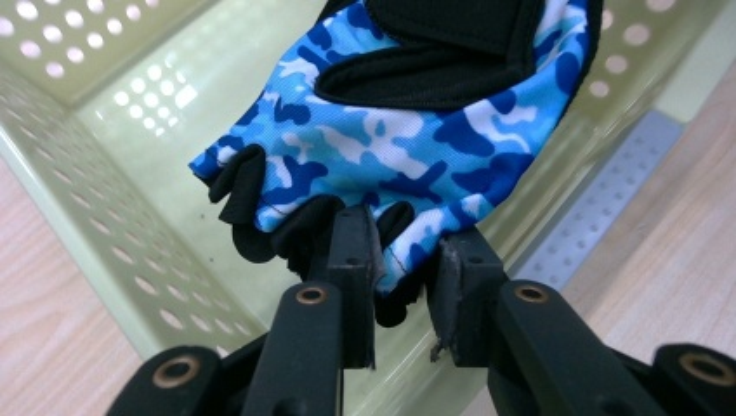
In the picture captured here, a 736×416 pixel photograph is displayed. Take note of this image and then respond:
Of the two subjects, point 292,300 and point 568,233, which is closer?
point 292,300

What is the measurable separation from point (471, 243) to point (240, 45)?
0.760 feet

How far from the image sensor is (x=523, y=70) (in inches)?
3.23

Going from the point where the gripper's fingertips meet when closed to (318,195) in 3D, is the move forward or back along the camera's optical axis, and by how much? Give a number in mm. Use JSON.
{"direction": "back", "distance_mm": 21}

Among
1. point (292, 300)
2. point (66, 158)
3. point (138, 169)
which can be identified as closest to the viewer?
point (292, 300)

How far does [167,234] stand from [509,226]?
6.69 inches

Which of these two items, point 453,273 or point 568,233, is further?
point 568,233

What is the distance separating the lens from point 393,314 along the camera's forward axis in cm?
9.1

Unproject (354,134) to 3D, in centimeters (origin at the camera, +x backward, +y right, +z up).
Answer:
(-8.3, -0.3, 1.6)

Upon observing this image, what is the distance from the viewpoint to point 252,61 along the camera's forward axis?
0.244 metres

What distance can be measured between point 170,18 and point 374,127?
247mm

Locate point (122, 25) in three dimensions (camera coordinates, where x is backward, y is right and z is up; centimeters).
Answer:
(-23.7, -15.6, 11.6)

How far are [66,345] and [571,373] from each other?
0.231 meters

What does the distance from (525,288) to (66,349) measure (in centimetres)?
22.3

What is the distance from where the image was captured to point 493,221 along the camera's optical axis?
185mm

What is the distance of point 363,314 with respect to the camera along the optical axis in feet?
0.241

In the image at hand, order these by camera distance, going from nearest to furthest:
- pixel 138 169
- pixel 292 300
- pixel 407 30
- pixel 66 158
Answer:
pixel 292 300 < pixel 407 30 < pixel 66 158 < pixel 138 169

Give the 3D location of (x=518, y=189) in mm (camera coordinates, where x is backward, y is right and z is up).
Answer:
(-189, 75, 9)

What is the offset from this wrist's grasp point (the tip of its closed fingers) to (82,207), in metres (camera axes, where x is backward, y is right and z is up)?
(-0.020, -0.111, 0.008)

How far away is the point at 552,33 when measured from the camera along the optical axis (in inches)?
3.24

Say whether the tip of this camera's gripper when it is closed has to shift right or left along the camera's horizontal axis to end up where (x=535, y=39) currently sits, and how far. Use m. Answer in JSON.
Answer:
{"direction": "right", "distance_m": 0.028}

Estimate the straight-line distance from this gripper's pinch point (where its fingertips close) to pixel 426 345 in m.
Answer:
0.076

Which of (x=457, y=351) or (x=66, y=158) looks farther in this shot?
(x=66, y=158)

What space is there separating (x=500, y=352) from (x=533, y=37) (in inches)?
2.70

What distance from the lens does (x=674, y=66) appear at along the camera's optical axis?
4.82 inches

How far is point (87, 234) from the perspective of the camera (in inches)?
4.66

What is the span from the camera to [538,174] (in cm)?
19.0
